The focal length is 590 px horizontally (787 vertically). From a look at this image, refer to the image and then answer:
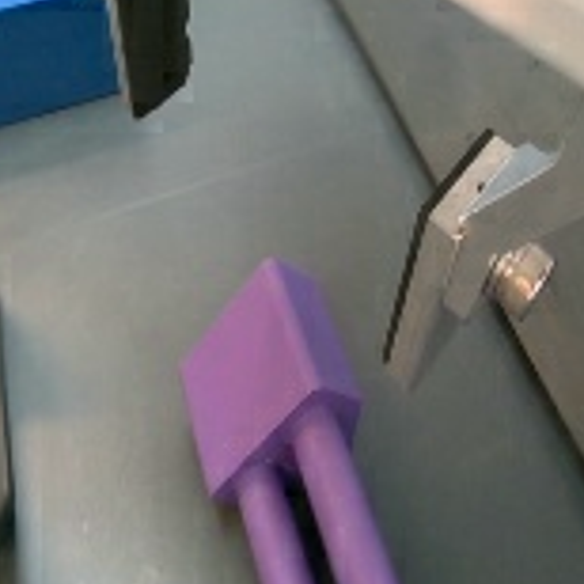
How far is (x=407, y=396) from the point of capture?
0.798 ft

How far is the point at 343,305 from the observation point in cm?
26.3

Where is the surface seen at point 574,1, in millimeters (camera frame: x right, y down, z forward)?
(32, -25, 71)

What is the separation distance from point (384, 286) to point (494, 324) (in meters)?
0.048

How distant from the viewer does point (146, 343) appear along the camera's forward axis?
9.82 inches

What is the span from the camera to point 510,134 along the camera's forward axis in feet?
0.879

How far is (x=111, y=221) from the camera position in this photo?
0.923 ft

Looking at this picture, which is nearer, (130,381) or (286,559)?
(286,559)

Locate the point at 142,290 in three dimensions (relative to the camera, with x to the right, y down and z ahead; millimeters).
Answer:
(-68, -1, 263)

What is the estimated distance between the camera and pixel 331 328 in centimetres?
20.9

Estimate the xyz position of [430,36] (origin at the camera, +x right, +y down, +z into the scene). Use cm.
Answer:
(7.0, -9.7, 30.9)

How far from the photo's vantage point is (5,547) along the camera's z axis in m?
0.204

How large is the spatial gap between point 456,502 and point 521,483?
0.026 meters

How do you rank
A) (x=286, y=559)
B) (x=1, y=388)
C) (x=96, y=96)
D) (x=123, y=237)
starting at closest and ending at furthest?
(x=286, y=559), (x=1, y=388), (x=123, y=237), (x=96, y=96)

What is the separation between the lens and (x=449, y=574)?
0.689ft

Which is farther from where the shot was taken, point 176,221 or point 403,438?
point 176,221

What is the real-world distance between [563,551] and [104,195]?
0.752 feet

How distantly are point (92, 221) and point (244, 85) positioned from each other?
0.107 m

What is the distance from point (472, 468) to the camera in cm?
23.0

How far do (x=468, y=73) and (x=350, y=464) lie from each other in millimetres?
171

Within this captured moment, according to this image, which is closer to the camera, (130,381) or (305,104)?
(130,381)

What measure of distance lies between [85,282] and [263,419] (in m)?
0.118

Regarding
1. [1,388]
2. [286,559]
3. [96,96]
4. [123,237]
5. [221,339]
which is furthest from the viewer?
[96,96]
